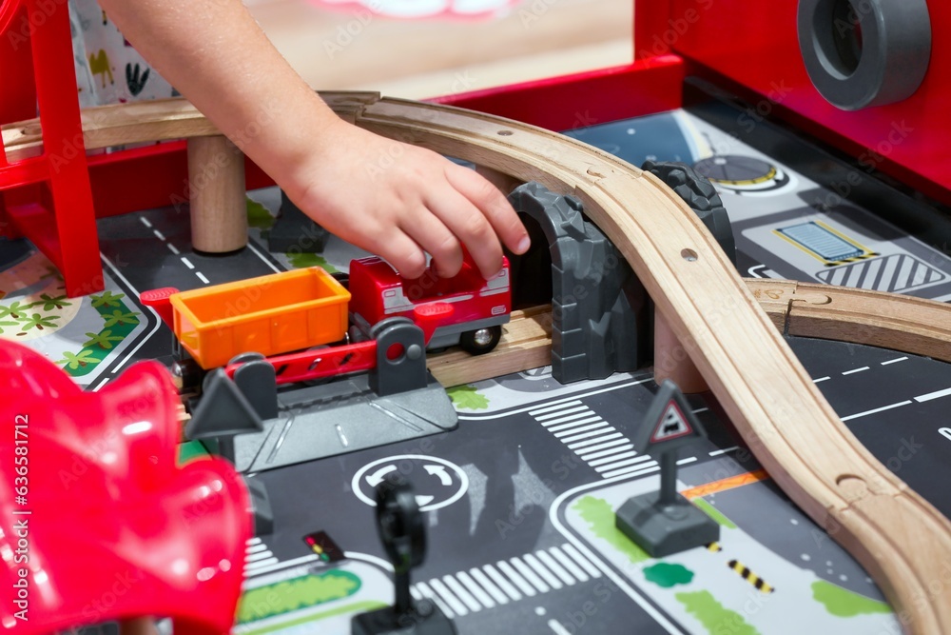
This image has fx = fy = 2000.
(1) Estimate how far the toy train set at (x=326, y=317) lies from the gray triangular toy piece at (x=222, y=410) in the physical scene. Report lengths in mm.
Solution: 112mm
(2) Is the gray triangular toy piece at (x=222, y=410) farther from the camera than pixel (x=628, y=351), or is it the other way around?
Solution: pixel (x=628, y=351)
(3) In the actual world, pixel (x=464, y=423) is how far from pixel (x=239, y=60), in mm?
Solution: 217mm
(4) What's the distance from my viewpoint to the toy train set at (x=326, y=317), in mm?
Solution: 1006mm
